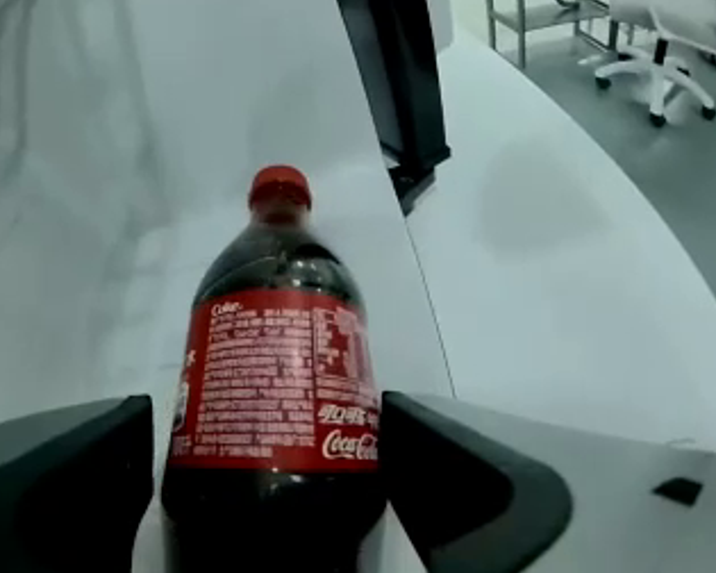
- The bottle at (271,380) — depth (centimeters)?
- ~9.2 cm.
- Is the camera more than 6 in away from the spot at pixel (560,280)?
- Yes.
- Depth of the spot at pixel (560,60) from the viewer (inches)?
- ~66.8 in.
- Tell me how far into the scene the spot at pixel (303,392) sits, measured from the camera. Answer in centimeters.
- ~9.3 cm.
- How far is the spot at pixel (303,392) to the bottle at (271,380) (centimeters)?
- ~0.9 cm.
